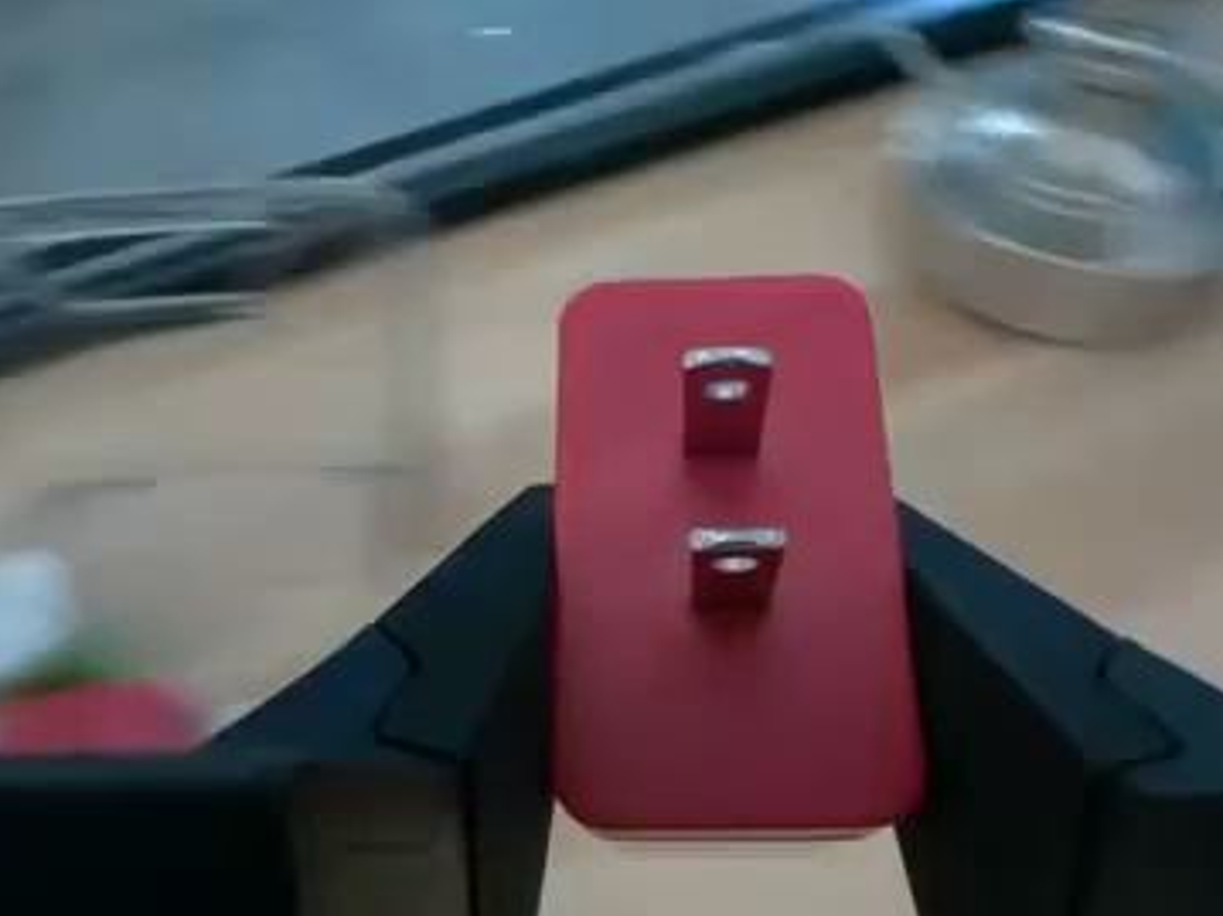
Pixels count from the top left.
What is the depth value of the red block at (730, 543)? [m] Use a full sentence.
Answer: The range from the camera to the red block at (730, 543) is 0.078 m.
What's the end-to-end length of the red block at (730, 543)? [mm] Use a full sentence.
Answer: End to end, the red block at (730, 543) spans about 45 mm.
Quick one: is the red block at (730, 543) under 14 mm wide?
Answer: No.
